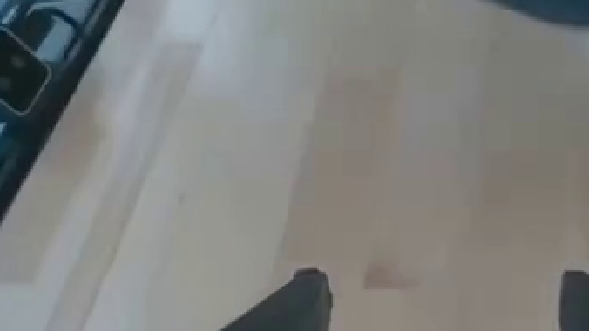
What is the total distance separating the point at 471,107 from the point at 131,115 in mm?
215

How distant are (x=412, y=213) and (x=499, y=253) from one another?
0.046 m

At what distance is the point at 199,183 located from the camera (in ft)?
1.073

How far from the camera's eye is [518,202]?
0.243 metres

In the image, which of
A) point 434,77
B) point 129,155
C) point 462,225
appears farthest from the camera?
point 129,155

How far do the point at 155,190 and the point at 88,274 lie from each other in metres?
0.056

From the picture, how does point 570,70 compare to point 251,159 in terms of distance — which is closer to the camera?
point 570,70

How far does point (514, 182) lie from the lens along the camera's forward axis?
0.250 meters

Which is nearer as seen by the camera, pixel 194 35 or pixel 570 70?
pixel 570 70

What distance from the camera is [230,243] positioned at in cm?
29.3

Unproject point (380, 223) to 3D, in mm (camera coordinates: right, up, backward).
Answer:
(41, -27, -265)

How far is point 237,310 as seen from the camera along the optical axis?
0.268 metres

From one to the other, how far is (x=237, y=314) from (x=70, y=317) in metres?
0.094

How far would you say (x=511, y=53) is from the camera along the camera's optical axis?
29.6 centimetres

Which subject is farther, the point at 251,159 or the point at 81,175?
the point at 81,175

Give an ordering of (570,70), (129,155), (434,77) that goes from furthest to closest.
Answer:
(129,155) → (434,77) → (570,70)

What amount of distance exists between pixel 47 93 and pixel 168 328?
19.8cm

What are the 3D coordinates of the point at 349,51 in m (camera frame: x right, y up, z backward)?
(0.034, 0.068, -0.345)

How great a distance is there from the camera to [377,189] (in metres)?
0.278

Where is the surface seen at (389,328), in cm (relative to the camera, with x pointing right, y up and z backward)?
(4.0, -6.9, -23.3)

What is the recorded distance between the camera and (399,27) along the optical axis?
34.2 cm

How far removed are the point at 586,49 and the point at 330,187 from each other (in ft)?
0.496

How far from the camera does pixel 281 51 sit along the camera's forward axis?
1.210ft
